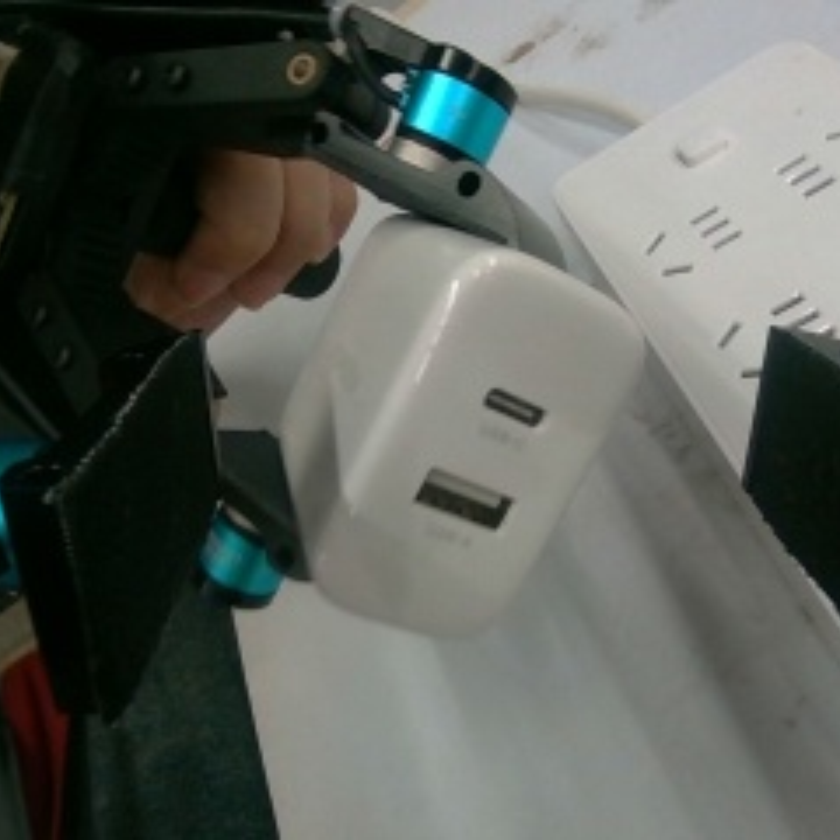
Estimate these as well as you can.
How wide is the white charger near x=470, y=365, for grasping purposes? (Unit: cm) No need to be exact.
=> Around 5 centimeters.
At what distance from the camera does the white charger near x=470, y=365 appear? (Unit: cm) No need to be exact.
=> Around 11 centimeters.
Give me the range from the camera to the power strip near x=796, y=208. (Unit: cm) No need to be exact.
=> Around 19 centimeters.
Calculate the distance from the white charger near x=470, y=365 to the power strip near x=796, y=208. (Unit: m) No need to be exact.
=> Around 0.13 meters.
